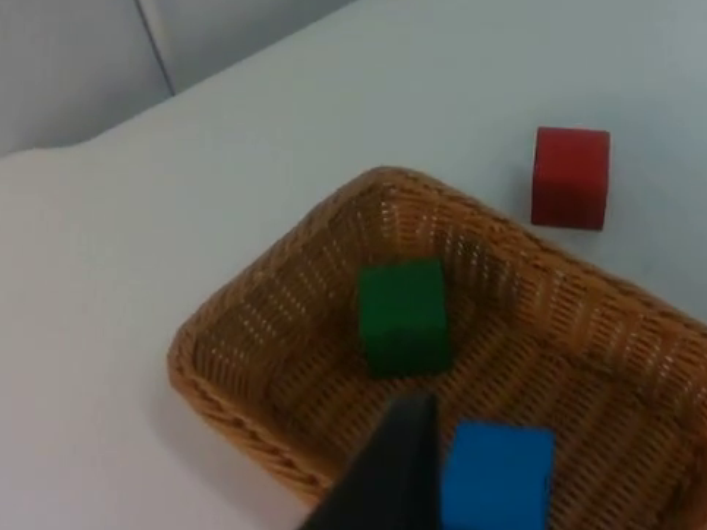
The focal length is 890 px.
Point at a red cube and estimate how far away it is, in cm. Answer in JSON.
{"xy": [571, 157], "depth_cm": 59.2}
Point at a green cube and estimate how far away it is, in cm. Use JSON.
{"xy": [403, 314], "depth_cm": 49.8}
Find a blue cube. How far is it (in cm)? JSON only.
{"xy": [496, 472], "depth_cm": 42.5}
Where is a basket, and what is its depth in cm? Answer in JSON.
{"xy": [672, 423], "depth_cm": 50.3}
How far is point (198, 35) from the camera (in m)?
0.748
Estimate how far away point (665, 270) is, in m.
0.590
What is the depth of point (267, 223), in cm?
63.1
